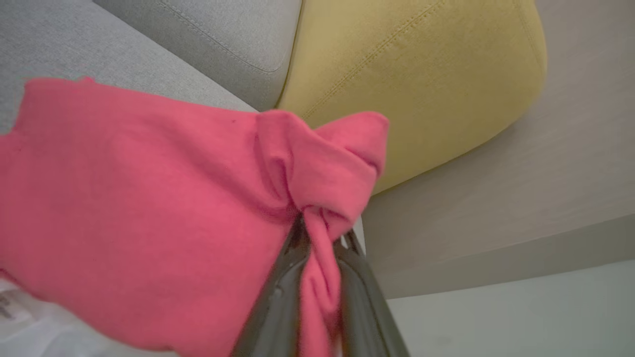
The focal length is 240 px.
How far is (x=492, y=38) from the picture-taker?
30.7 cm

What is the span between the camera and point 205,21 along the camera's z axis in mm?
365

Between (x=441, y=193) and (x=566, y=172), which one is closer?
(x=566, y=172)

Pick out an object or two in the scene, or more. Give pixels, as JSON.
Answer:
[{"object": "white label", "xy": [12, 308]}]

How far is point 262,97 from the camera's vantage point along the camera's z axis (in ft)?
1.484

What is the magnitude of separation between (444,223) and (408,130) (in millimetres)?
188

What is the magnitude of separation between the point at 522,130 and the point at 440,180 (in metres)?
0.155

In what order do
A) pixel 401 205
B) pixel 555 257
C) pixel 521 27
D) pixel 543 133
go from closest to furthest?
pixel 521 27
pixel 555 257
pixel 543 133
pixel 401 205

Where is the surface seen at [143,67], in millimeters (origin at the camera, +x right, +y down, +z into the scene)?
(-182, -136, 248)

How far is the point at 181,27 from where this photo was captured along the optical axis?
34.4 cm

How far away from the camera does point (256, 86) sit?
1.425ft

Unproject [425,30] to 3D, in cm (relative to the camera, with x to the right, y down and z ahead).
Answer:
(13.5, -21.2, 30.4)

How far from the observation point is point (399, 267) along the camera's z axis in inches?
19.29

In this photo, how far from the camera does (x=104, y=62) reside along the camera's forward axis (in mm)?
217

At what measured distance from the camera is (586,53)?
1.236 ft

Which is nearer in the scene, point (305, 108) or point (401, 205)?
point (305, 108)

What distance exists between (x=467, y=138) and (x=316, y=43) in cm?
31.6

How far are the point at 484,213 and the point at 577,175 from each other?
0.132m
